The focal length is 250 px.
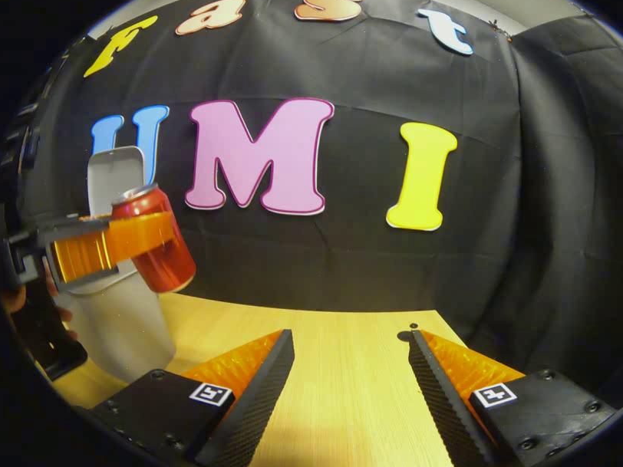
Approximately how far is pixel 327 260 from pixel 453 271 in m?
0.377

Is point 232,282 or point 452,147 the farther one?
point 232,282

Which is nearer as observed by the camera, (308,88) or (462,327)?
(308,88)

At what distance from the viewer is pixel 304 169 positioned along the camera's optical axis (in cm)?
52.3

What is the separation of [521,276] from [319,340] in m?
0.626

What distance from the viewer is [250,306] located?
691 millimetres

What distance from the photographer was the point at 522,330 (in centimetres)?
47.6

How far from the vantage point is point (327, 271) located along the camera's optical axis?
2.042 ft

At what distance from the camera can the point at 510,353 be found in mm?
491

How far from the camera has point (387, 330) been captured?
1.899ft

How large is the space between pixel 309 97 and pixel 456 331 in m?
0.954

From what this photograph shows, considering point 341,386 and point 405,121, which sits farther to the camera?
point 405,121

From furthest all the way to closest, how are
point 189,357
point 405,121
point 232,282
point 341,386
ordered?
point 232,282
point 405,121
point 189,357
point 341,386

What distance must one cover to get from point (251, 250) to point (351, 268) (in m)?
0.261

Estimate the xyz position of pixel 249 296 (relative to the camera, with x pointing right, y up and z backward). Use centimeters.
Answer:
(-18.1, -20.2, -66.8)

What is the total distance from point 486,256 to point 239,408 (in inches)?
30.42

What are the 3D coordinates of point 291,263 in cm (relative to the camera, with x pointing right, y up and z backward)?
(-5.1, -8.6, -61.5)

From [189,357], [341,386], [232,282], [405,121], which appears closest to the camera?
[341,386]

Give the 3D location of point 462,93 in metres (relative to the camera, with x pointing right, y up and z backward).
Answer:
(0.394, 0.446, -0.470)

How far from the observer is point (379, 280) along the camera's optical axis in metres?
0.632

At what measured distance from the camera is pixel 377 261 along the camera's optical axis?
0.610 m

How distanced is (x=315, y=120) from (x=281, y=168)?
0.145 metres

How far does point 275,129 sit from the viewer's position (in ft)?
1.620
